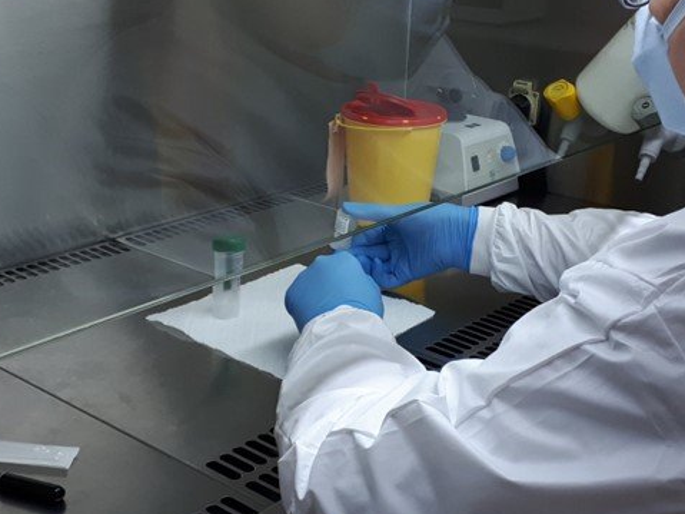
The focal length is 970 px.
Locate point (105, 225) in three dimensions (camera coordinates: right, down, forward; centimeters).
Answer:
(-34, -4, 137)

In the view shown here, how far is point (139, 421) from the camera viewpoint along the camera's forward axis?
3.78ft

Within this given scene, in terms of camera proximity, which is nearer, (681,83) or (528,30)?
(681,83)

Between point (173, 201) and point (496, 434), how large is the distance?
0.70 meters

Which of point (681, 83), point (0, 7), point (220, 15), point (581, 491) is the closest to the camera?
point (581, 491)

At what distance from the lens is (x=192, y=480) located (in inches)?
41.4

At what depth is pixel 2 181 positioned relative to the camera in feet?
4.31

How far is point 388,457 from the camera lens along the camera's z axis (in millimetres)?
845

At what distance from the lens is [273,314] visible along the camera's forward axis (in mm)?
1412

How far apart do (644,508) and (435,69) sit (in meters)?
0.91

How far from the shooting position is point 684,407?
743mm

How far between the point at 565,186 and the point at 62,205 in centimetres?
123

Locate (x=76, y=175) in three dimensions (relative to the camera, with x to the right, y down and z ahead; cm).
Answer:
(-37, -11, 137)

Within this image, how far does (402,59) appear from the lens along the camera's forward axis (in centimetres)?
154

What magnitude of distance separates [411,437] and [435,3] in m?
0.95

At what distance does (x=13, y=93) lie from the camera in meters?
1.28

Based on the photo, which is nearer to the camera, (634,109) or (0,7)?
(0,7)

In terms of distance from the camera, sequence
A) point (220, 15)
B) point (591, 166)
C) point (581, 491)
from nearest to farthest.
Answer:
point (581, 491) → point (220, 15) → point (591, 166)

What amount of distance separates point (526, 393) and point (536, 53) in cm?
102

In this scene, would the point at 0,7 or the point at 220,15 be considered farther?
the point at 220,15

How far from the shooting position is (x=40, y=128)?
4.34ft

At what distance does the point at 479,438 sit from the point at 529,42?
3.41 ft

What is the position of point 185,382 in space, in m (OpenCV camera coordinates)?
(-0.20, 0.16, 1.25)
